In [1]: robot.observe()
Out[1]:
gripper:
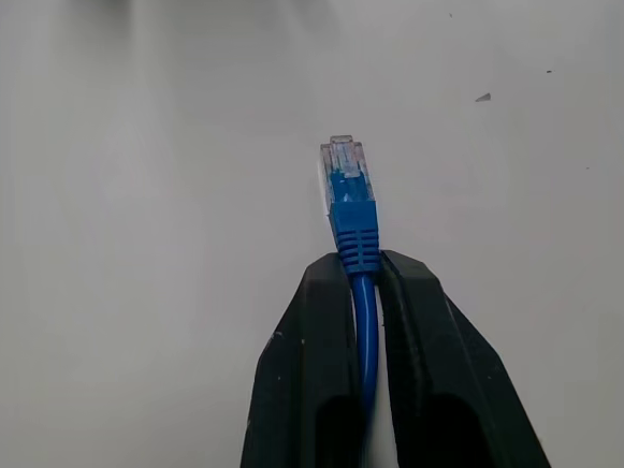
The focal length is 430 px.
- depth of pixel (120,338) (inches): 3.8
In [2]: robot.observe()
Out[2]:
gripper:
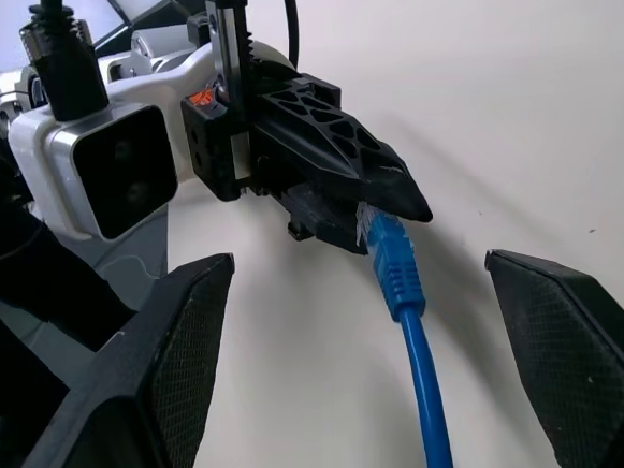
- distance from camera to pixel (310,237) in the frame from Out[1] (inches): 4.4
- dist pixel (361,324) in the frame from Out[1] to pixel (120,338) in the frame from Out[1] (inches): 2.1
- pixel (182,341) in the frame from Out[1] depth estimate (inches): 3.8
